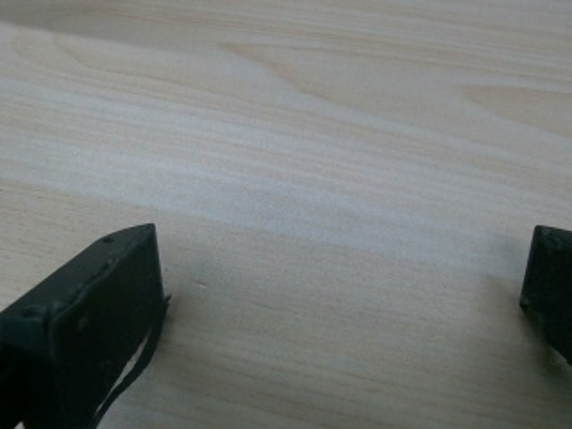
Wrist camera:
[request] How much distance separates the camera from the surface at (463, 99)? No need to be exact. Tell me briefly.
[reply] It's about 13 cm away.
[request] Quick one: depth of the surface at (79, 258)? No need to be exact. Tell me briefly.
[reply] 7 cm from the camera.
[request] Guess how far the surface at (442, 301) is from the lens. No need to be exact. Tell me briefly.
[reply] 10 cm, roughly.
